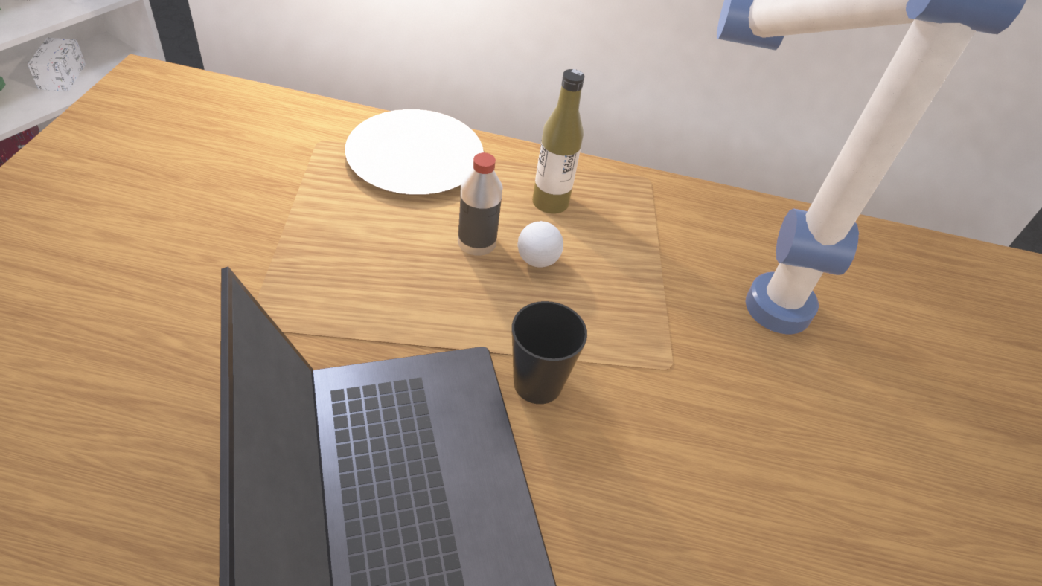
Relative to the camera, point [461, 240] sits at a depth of 108 cm.
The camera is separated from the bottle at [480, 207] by 101 cm.
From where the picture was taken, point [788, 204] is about 125 cm away.
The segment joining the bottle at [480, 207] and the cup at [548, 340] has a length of 22 cm.
